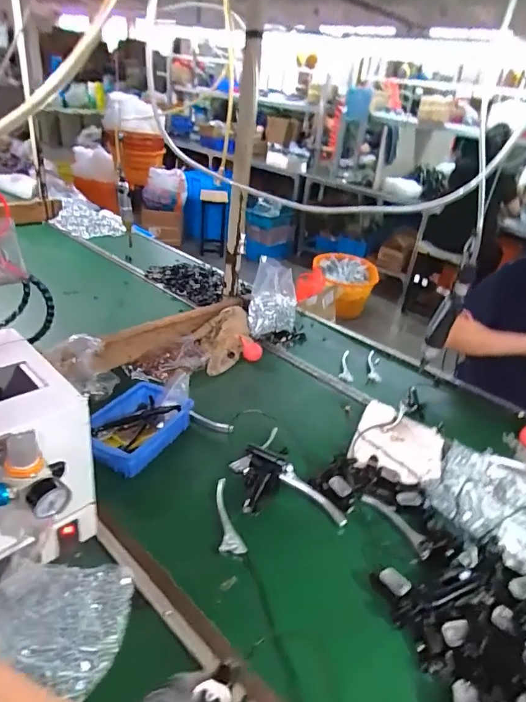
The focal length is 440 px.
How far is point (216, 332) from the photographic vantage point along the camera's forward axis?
1.167 meters

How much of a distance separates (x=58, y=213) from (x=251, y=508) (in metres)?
1.738

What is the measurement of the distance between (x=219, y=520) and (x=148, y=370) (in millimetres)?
445

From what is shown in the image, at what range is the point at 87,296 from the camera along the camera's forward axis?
1.366m

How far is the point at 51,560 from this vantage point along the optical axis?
23.40 inches

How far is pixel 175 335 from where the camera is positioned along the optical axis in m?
1.103

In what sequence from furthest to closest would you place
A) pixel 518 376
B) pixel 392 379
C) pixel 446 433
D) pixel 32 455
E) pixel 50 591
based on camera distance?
pixel 518 376 → pixel 392 379 → pixel 446 433 → pixel 50 591 → pixel 32 455

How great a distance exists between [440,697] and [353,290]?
2.492 metres

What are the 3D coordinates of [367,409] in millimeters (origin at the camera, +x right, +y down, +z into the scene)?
(241, 136, 1013)

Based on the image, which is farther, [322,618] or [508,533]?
[508,533]

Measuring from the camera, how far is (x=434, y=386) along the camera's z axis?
1.166 m

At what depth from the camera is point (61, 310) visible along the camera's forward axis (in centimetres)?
137.5

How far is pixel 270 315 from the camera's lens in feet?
3.989

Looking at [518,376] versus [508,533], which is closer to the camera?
[508,533]

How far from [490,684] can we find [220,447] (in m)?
0.529

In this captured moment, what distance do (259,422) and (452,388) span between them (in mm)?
598

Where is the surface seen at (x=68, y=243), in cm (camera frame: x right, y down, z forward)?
(-76.8, -42.4, 174.7)

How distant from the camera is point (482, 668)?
55.6 cm

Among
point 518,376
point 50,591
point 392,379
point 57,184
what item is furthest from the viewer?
point 57,184

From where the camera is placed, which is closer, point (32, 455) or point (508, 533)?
point (32, 455)

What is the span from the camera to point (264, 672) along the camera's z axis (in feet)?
1.819

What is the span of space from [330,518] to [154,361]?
0.555m

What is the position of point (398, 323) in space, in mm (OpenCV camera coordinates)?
(878, -176, 2844)
